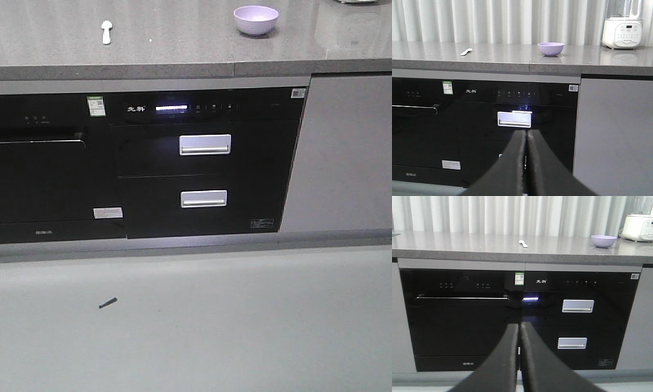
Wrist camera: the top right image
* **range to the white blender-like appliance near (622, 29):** 1.3 m
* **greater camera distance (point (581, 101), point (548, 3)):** point (548, 3)
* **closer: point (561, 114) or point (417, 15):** point (561, 114)
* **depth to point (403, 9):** 1.6 m
